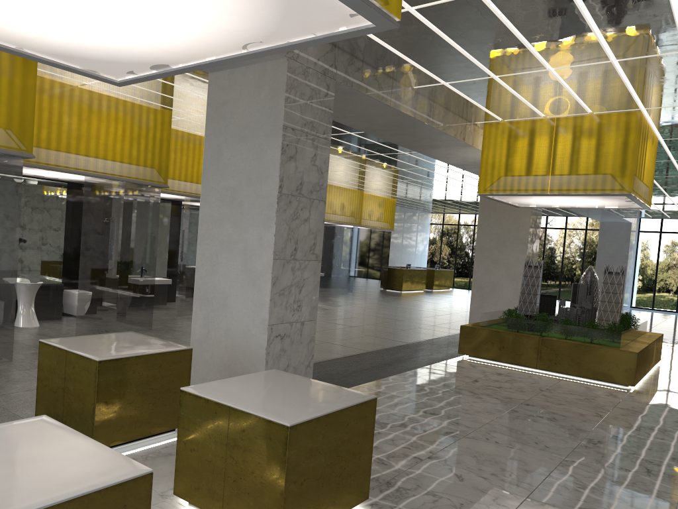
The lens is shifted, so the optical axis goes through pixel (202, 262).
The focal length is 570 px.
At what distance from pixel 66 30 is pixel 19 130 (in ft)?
21.0

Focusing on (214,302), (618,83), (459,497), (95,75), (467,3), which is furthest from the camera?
(618,83)

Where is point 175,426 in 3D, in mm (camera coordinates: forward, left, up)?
(7379, 346, -2131)

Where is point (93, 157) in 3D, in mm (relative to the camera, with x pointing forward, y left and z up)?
(13388, 2566, 2502)

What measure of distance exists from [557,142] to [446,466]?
30.5ft

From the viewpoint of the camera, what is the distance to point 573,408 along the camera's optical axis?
10.3 meters

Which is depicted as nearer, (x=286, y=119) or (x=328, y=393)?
(x=328, y=393)

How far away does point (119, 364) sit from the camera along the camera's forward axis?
261 inches

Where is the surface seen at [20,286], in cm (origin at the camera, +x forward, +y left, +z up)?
(1437, 462, -60)

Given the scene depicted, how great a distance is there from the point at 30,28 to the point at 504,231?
1851 cm

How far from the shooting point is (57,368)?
6957 millimetres

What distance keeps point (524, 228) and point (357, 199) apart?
13.8m

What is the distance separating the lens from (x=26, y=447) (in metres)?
3.74

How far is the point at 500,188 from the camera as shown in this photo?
44.6ft

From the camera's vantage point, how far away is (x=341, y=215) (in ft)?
101

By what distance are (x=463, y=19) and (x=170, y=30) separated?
5565 mm

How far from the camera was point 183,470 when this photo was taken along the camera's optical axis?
17.8 feet

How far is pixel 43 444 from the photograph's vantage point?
3.80 metres

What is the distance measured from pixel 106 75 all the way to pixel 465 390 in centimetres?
924

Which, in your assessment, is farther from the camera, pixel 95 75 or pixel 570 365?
pixel 570 365

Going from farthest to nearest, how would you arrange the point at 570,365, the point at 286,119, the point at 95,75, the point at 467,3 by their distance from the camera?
the point at 570,365
the point at 286,119
the point at 467,3
the point at 95,75

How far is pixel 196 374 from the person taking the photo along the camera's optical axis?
9.60m

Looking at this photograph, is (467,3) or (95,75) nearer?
(95,75)
